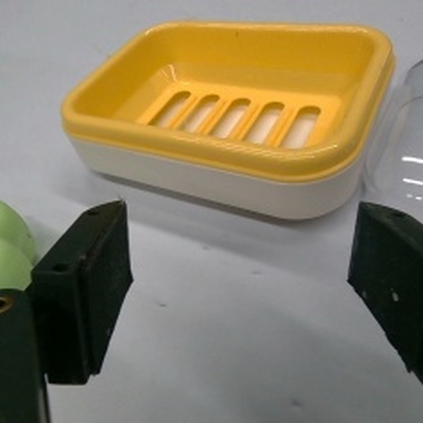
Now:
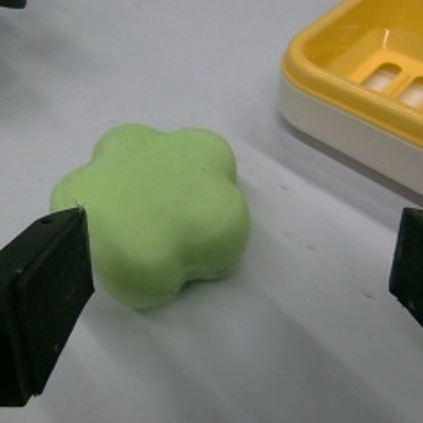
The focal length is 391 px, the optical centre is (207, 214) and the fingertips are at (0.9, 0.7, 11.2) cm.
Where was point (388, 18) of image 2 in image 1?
[168, 56]
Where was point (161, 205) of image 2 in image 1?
out of view
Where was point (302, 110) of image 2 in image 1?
[94, 156]
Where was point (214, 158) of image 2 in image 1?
out of view
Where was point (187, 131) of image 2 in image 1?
out of view
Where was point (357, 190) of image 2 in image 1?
[158, 211]
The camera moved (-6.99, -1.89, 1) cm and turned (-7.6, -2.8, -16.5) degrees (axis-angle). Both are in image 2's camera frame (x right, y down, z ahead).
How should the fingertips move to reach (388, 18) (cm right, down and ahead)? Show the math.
In image 1: (168, 56)
Lens distortion: small
With the camera's turn undone = (168, 56) rotated by (7.6, 2.8, 16.5) degrees = (242, -10)
Disparity in x = 242 - 388 = -146 px
Pixels from centre = 242 - 207 = 35 px
Depth = (focal length * move right - pixels from centre * move ahead) / disparity = (391 * (-6.99) - 35 * 1) / (-146) = (-2733.09 - 35) / (-146) = -2768.09 / (-146) = 19.0 cm
Right of the camera = (x - centre x) * depth / focal length = (388 - 207) * 19.0 / 391 = 8.8 cm
Down from the camera = (y - centre y) * depth / focal length = (18 - 214) * 19.0 / 391 = -9.5 cm
From the fingertips = (right, down, depth) - fingertips = (8.8, -9.5, 19.0) - (0.9, 0.7, 11.2) = (7.9, -10.2, 7.8) cm
Between the fingers? no
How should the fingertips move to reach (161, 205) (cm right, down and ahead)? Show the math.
In image 1: out of view, so can't triangulate
Estimated depth ≈ 11.5 cm
Right of the camera = (x - centre x) * depth / focal length = (161 - 207) * 11.5 / 391 = -1.4 cm
Down from the camera = (y - centre y) * depth / focal length = (205 - 214) * 11.5 / 391 = -0.3 cm
From the fingertips = (right, down, depth) - fingertips = (-1.4, -0.3, 11.5) - (0.9, 0.7, 11.2) = (-2.3, -1.0, 0.3) cm
Between the fingers? maybe
